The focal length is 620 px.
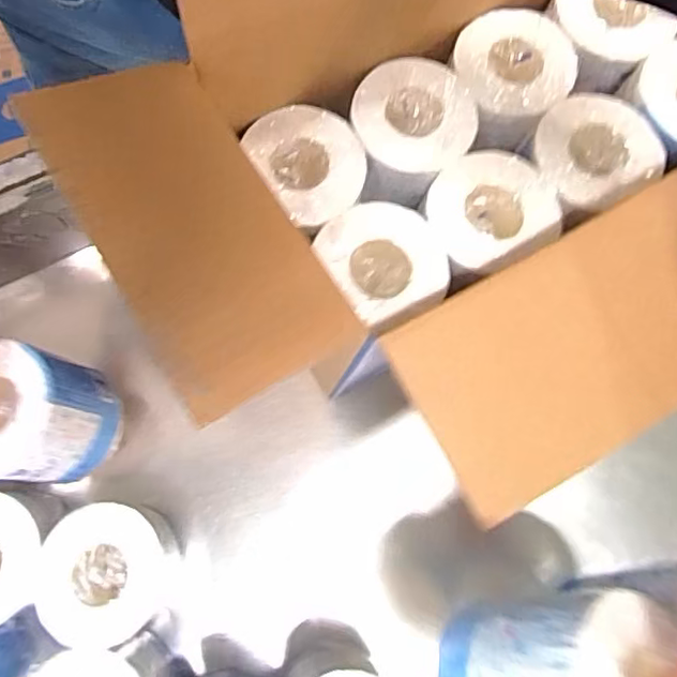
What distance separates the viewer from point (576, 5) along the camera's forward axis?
0.49 m

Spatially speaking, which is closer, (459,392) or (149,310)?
(149,310)

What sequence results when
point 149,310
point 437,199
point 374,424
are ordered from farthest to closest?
point 374,424 → point 437,199 → point 149,310

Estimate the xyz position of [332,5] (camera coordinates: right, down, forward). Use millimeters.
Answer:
(-4, -210, 365)

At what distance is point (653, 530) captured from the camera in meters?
0.62

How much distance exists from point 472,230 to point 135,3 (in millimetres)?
274

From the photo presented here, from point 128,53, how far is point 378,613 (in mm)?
593

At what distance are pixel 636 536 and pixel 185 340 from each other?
1.683ft

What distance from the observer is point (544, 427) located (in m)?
0.33

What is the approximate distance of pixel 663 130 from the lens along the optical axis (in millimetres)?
480

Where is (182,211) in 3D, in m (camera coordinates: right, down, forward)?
(-0.077, -0.063, 0.293)

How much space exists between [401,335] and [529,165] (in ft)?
0.73

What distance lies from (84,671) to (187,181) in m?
0.38

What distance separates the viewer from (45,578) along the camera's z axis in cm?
48.7

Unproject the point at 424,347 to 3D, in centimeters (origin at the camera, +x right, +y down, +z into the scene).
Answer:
(4.3, 0.2, 32.5)

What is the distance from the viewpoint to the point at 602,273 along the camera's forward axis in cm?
33.8

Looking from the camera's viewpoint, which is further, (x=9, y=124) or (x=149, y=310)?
(x=9, y=124)

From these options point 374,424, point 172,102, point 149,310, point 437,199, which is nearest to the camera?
point 149,310

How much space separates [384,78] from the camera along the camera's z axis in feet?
1.52

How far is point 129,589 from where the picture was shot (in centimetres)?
49.1

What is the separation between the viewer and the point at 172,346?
27.2cm
